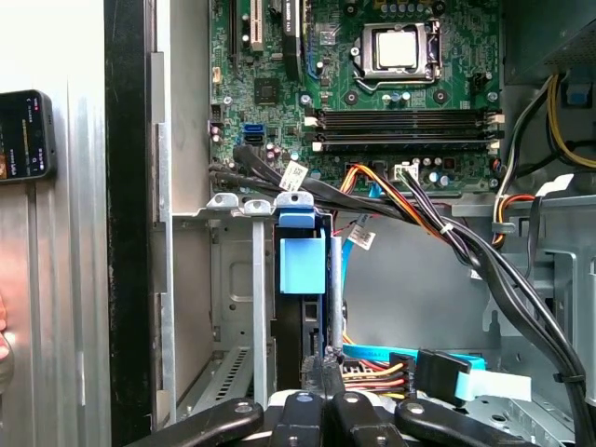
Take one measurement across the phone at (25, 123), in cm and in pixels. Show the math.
Actual size ≈ 7.8 cm
Endpoints: (24, 91), (29, 179)
Size in pixels = sqrt((29 - 24)^2 + (179 - 91)^2) = 88 px
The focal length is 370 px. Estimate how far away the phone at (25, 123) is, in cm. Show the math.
Depth = focal length * actual size / size in pixels = 370 * 7.8 / 88 = 32.8 cm
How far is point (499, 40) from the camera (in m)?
0.311
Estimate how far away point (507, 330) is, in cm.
26.7
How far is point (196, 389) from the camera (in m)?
0.245
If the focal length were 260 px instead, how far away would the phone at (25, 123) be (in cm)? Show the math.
Depth = focal length * actual size / size in pixels = 260 * 7.8 / 88 = 23.0 cm
